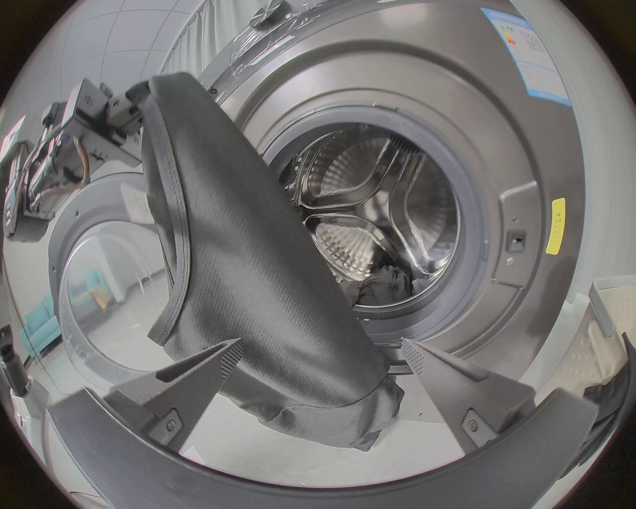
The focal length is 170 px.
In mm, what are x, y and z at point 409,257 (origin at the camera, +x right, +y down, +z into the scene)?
(254, 10, 446)

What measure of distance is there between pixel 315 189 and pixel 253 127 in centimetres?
34.2

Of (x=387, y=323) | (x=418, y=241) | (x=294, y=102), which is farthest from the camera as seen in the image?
(x=418, y=241)

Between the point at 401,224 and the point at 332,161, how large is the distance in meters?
0.268

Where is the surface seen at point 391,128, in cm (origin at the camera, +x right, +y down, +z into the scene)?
(6.5, -11.2, 12.6)

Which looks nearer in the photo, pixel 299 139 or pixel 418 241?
pixel 299 139

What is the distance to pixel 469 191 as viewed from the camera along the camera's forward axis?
0.115m

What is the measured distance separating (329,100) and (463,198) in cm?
16.3

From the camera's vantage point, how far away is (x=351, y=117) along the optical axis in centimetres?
13.7

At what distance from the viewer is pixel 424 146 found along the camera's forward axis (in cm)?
11.9

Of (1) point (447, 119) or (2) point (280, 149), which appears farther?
(2) point (280, 149)

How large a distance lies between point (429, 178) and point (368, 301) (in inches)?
12.95

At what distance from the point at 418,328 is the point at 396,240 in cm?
29.2

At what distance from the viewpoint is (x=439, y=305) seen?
175 mm

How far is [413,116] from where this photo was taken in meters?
0.114

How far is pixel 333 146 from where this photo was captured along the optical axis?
44.8 cm

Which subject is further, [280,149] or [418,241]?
[418,241]

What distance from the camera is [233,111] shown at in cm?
18.5

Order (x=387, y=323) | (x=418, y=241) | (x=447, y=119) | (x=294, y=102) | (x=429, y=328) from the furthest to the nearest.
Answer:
(x=418, y=241) → (x=387, y=323) → (x=429, y=328) → (x=294, y=102) → (x=447, y=119)

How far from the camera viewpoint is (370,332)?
0.822ft

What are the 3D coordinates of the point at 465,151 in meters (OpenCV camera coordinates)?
(0.126, -0.088, 0.106)

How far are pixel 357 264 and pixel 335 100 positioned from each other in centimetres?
46.9

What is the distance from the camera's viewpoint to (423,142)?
11.9cm
